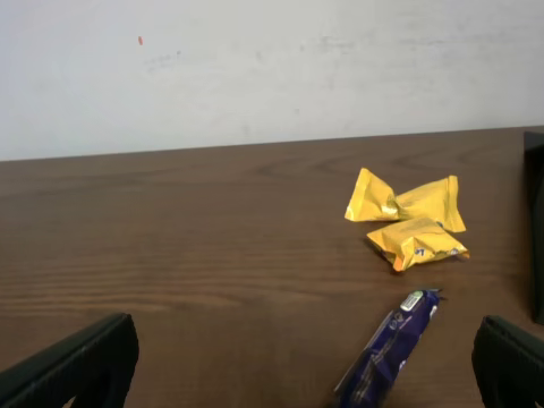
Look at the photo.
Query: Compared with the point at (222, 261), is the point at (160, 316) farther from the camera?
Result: no
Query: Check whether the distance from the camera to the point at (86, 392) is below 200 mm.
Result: yes
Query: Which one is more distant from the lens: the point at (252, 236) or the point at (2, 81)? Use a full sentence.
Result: Between the point at (252, 236) and the point at (2, 81), the object deeper in the scene is the point at (2, 81).
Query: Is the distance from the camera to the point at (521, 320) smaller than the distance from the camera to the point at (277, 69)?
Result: yes
